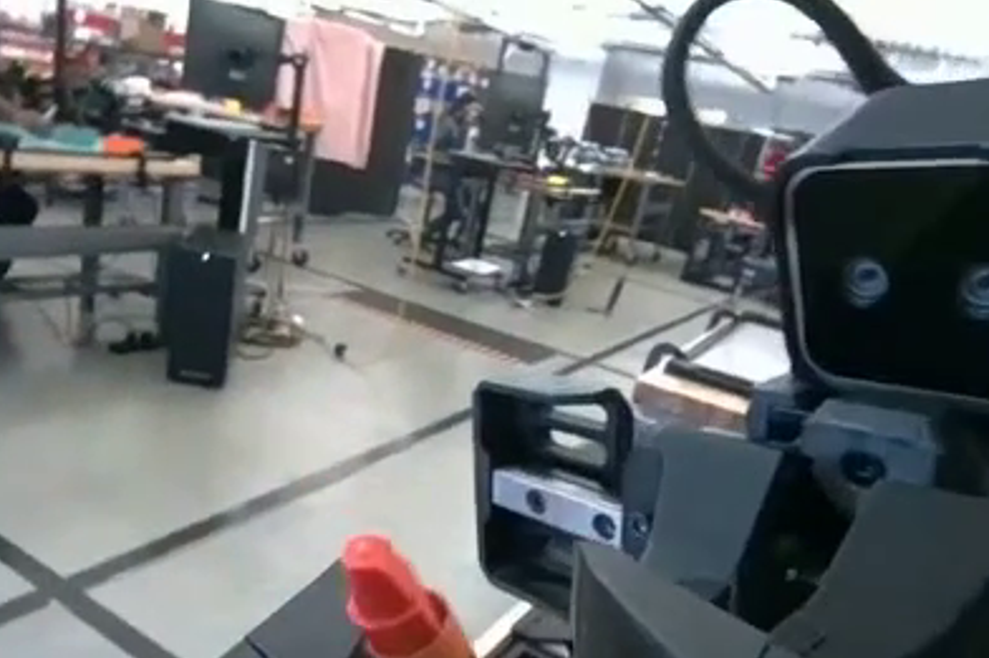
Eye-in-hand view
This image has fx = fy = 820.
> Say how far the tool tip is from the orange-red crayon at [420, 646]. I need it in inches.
about 1.4 inches
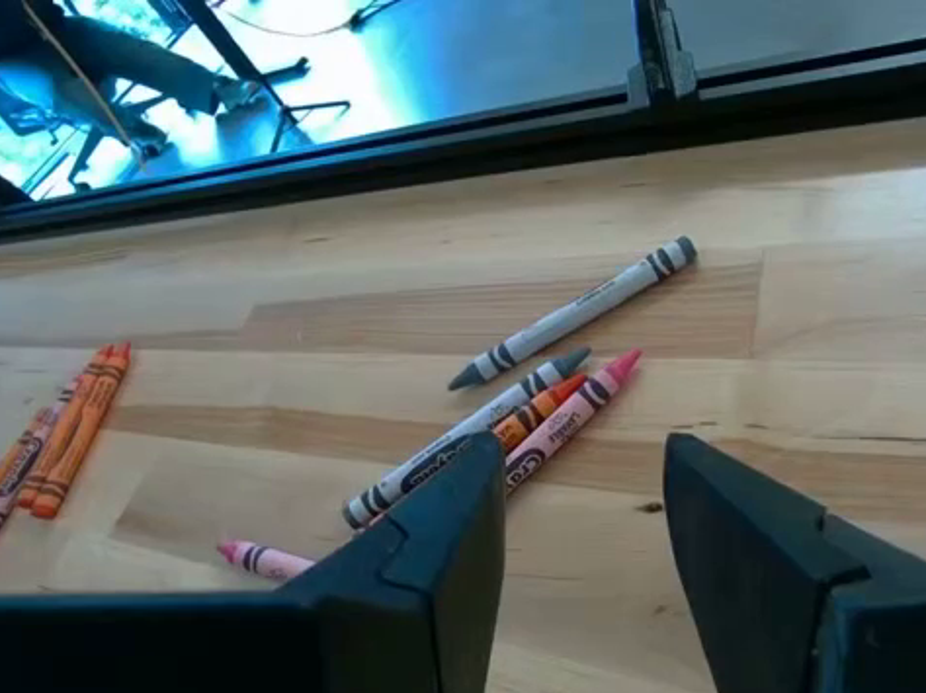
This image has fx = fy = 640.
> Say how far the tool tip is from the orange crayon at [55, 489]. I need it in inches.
about 10.6 inches
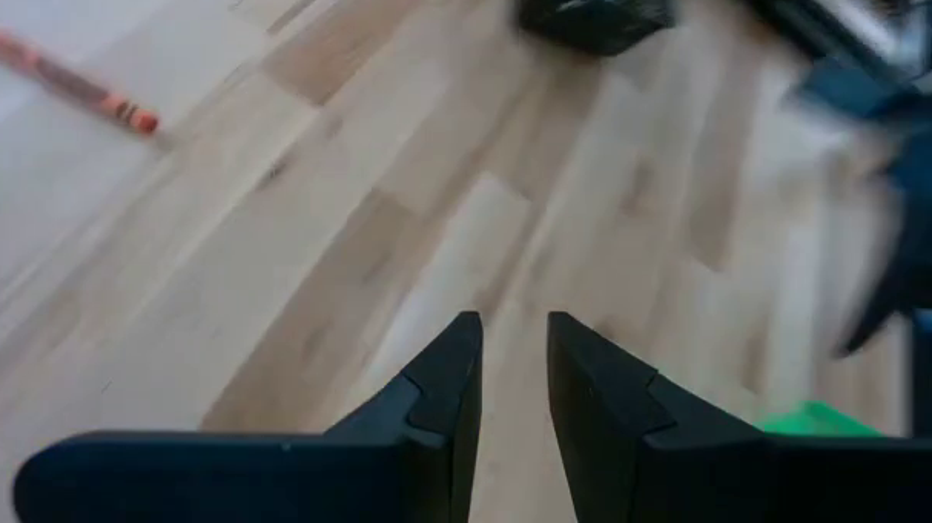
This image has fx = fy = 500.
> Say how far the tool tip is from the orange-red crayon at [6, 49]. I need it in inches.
about 9.8 inches
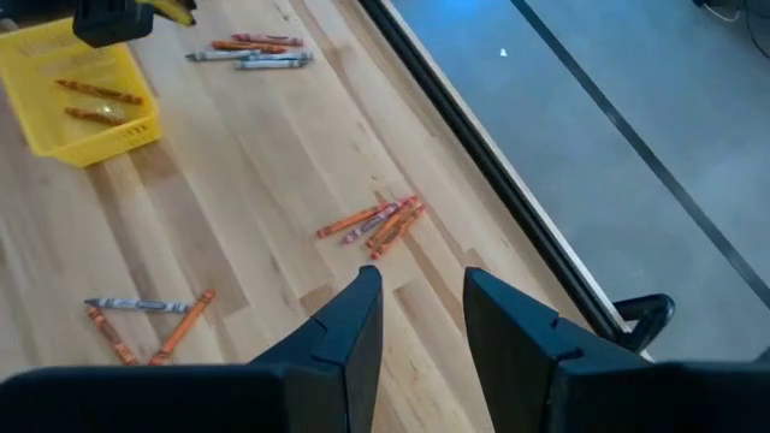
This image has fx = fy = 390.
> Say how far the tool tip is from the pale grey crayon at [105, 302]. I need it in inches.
about 15.5 inches
